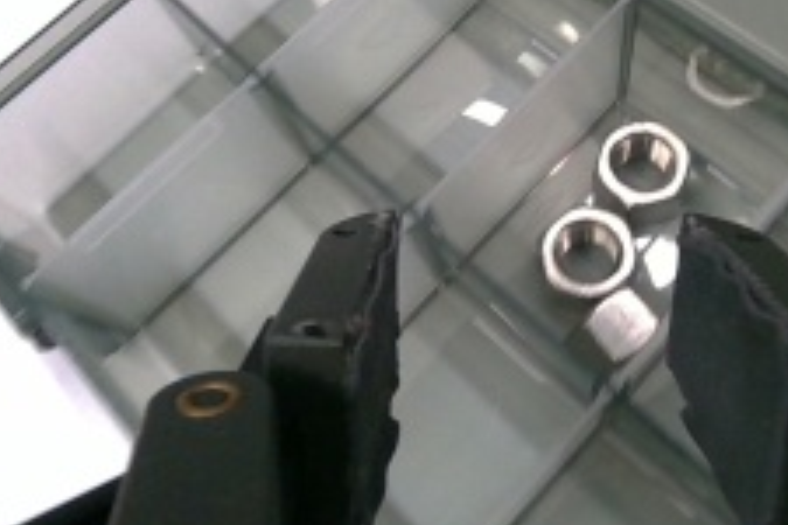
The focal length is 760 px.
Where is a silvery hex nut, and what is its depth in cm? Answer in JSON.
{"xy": [590, 236], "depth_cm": 17.7}
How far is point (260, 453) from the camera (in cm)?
6.0
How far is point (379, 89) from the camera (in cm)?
20.1
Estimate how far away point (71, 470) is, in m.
0.181
